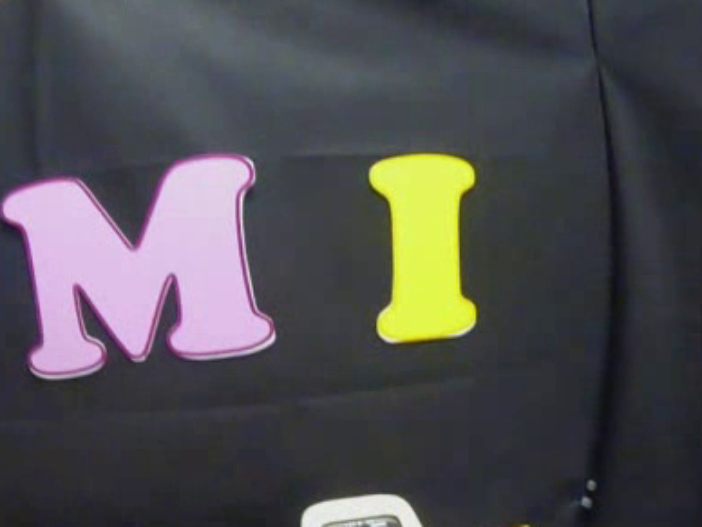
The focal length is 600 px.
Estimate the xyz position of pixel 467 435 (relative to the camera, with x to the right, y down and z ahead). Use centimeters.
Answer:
(20.4, 32.6, 94.1)

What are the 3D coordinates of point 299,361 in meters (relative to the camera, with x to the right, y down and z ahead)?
(-0.077, 0.167, 0.869)

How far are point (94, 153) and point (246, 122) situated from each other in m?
0.23

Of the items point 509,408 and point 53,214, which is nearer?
point 53,214

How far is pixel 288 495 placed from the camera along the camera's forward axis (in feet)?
2.87

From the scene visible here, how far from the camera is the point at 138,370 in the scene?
0.82 m

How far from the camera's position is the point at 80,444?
2.621 ft

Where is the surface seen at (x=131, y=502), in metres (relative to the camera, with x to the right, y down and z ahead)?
(-0.351, 0.431, 0.817)

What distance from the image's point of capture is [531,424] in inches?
38.21

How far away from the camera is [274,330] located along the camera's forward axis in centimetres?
85.9

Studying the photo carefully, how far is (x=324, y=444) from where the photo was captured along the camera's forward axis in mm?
884

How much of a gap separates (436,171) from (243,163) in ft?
0.97

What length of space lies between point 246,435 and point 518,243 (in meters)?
0.56

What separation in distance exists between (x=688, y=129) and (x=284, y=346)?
77.3 cm

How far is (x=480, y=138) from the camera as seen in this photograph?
36.04 inches

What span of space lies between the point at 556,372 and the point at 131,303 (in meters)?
0.72

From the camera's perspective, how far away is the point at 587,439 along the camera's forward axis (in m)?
1.00

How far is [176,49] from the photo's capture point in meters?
0.81

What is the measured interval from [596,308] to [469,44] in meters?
0.56
